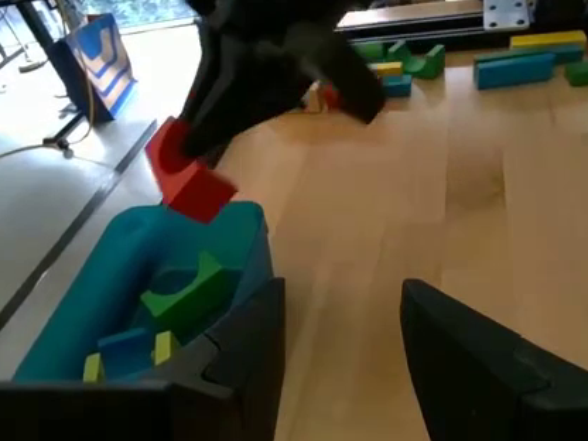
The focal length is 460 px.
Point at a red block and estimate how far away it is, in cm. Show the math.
Position in the image: (197, 192)
Edges: (153, 137), (215, 216)
Size in pixels = √((215 − 153)² + (216 − 137)²) = 100 px
Actual size ≈ 6.2 cm
Distance from the camera = focal length × actual size ÷ size in pixels = 460 × 6.2 ÷ 100 = 28.5 cm
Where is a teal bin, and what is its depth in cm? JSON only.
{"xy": [153, 240], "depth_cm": 37.3}
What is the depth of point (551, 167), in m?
0.386
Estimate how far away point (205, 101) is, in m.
0.269
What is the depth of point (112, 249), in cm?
34.9
